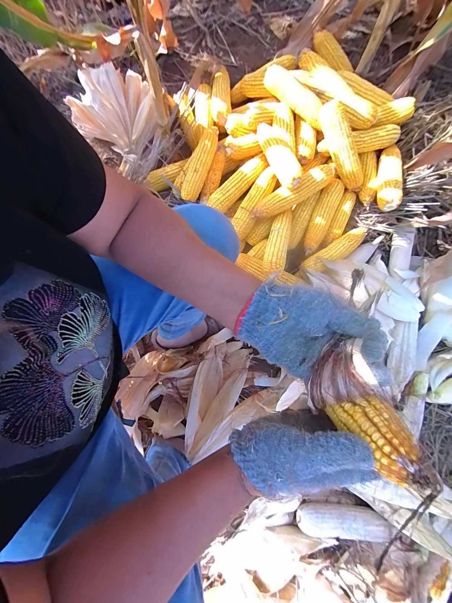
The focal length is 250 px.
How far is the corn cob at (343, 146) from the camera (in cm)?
66.2
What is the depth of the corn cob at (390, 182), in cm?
67.8
